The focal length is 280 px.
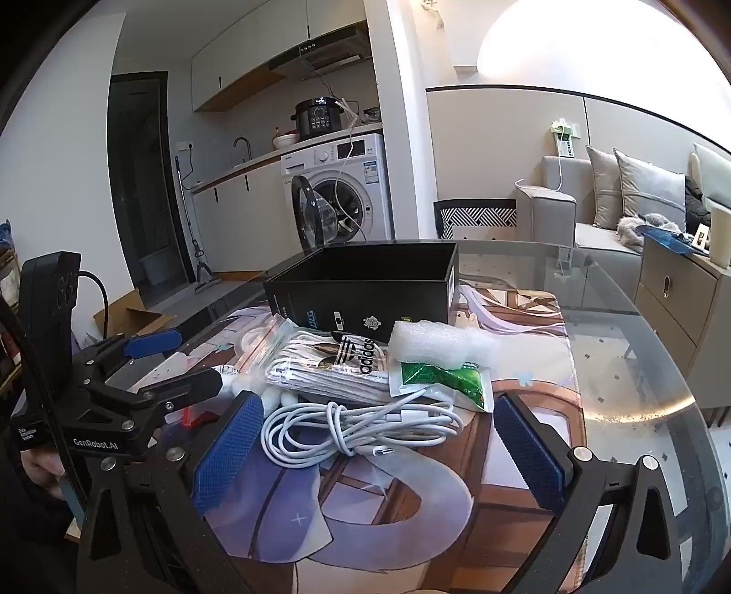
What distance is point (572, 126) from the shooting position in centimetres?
107.9

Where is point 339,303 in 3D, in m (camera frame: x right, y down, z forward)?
(-0.034, -0.012, 0.243)

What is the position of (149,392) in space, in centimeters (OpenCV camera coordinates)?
(-12.2, 4.0, 10.8)

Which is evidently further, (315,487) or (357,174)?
(357,174)

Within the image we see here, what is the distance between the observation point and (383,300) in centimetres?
22.8

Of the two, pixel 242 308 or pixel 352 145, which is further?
pixel 352 145

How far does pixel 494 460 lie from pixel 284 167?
1.67m

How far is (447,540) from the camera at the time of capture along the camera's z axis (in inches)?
4.07

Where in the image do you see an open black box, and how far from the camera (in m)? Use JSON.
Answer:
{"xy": [366, 283], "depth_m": 0.226}

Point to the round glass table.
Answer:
(640,357)

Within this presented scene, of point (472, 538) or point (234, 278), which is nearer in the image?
point (472, 538)

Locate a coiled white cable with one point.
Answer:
[347, 425]

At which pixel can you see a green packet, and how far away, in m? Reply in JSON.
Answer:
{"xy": [439, 379], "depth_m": 0.183}

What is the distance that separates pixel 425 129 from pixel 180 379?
5.703 feet

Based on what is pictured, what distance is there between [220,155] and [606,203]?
3038 millimetres

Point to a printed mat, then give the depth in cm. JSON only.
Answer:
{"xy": [411, 494], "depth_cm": 13.3}

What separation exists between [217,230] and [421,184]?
1.70m

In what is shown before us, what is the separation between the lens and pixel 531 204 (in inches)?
34.50

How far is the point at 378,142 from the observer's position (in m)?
1.17

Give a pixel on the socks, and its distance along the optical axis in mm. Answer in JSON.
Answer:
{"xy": [329, 366], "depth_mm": 185}

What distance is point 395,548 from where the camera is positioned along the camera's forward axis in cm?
10.4

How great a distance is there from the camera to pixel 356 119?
4.208 ft

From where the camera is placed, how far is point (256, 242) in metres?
1.88
